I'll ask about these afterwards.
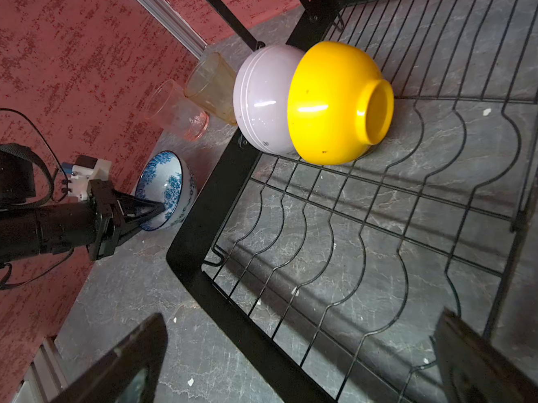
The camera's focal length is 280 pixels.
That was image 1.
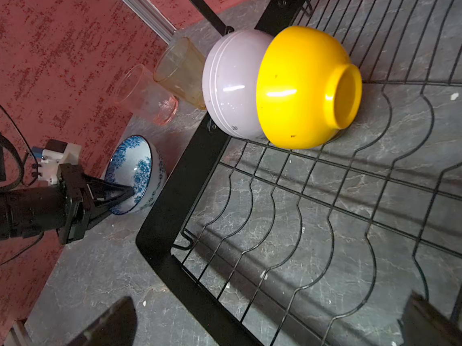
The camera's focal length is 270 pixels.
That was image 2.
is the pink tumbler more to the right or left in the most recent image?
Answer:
left
